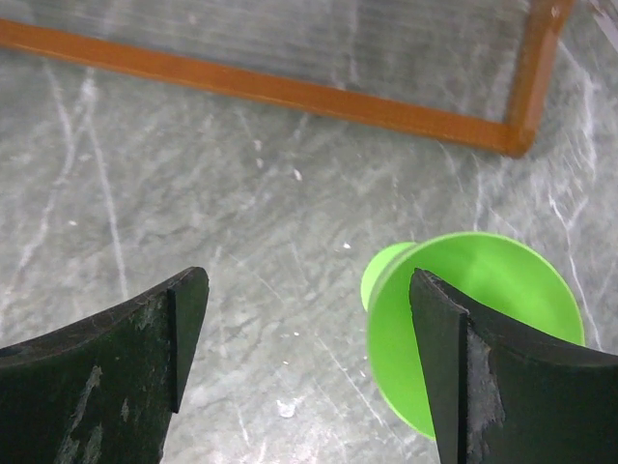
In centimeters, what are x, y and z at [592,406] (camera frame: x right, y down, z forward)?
(3.4, 2.1, 4.9)

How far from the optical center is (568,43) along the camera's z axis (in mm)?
314

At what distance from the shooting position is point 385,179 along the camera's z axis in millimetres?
324

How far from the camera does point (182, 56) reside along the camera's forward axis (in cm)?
32.0

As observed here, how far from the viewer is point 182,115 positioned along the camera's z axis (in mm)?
339

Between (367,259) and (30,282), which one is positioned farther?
(30,282)

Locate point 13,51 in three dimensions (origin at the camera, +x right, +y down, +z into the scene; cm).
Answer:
(-24.6, -15.0, 35.3)

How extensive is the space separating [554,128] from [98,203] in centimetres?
36.5

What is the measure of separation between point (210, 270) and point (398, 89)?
204 mm

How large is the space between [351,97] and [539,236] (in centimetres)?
17.8

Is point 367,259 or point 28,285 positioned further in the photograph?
point 28,285

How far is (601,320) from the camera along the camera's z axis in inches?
12.13

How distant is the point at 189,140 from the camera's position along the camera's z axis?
0.338 m

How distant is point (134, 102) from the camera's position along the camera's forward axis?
0.343 m

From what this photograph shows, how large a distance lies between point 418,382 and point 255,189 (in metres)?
0.210

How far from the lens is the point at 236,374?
332mm

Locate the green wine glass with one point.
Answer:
[508,278]

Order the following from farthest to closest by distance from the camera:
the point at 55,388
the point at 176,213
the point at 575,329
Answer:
the point at 176,213 > the point at 575,329 > the point at 55,388
